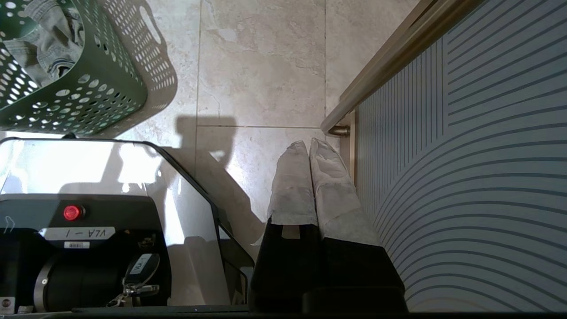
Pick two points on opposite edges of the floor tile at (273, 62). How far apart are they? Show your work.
Actual span ~ 32.0 cm
Edges: (200, 61), (324, 64)
Span in pixels = sqrt((324 - 200)**2 + (64 - 61)**2) = 124 px
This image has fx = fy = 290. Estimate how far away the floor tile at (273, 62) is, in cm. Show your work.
Depth = focal length * actual span / span in pixels = 290 * 32.0 / 124 = 74.8 cm
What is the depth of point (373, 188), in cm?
51.7
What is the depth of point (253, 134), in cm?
72.7
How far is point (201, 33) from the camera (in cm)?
73.6
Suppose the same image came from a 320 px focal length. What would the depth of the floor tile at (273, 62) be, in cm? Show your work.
Depth = focal length * actual span / span in pixels = 320 * 32.0 / 124 = 82.6 cm
